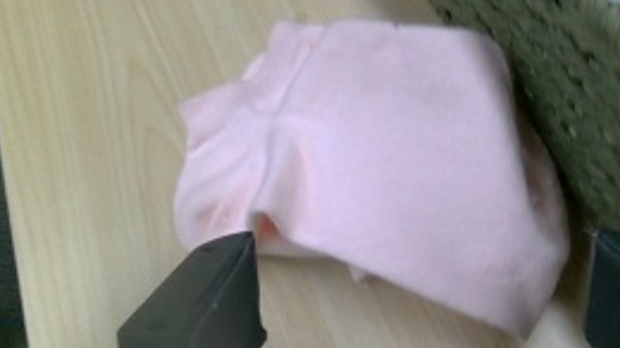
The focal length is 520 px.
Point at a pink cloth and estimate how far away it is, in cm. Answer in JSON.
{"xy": [375, 163], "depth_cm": 16.1}
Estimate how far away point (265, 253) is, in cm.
18.0
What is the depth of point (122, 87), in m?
0.23
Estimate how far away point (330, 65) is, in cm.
17.7
